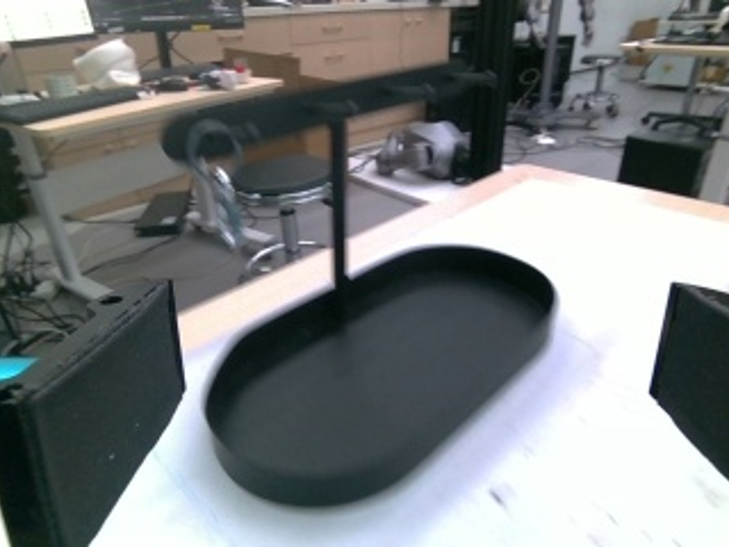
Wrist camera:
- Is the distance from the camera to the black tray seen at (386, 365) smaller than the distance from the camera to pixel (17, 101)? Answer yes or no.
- Yes.
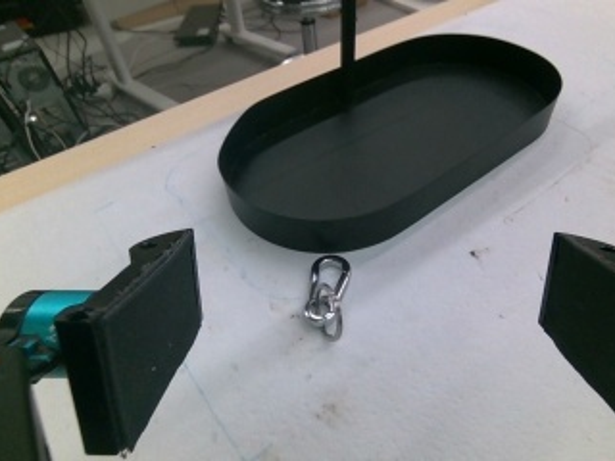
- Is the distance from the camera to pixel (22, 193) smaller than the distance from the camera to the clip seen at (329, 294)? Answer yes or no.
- No.
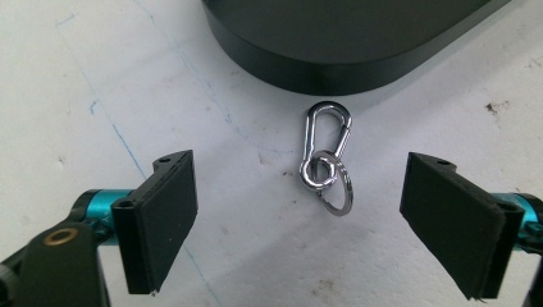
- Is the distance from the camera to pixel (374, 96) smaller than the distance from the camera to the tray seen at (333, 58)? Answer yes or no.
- No.
